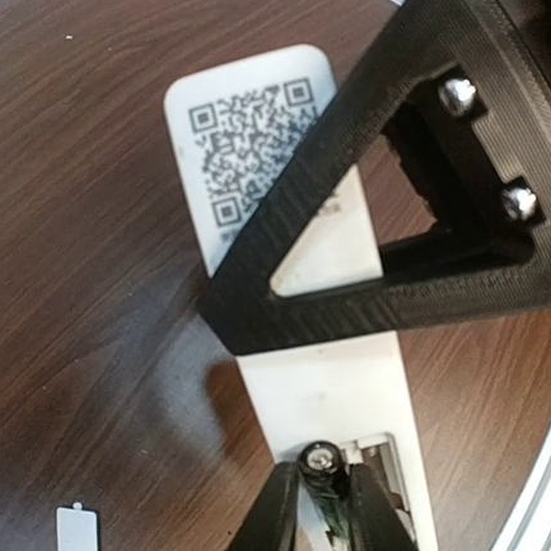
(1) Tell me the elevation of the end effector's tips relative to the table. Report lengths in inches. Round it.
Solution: approximately 6 inches
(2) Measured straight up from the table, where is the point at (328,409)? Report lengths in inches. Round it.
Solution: approximately 6 inches
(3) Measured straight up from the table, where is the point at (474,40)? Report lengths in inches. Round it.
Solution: approximately 9 inches
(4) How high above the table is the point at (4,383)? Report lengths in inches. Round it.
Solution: approximately 0 inches
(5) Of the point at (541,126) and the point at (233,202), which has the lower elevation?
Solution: the point at (233,202)
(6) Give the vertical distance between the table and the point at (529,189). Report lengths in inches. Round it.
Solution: approximately 8 inches
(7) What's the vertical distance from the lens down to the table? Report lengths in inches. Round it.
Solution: approximately 10 inches
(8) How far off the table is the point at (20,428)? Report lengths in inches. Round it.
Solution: approximately 0 inches
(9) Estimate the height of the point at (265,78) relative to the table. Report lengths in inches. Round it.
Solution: approximately 8 inches
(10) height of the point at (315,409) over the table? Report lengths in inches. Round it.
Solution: approximately 6 inches
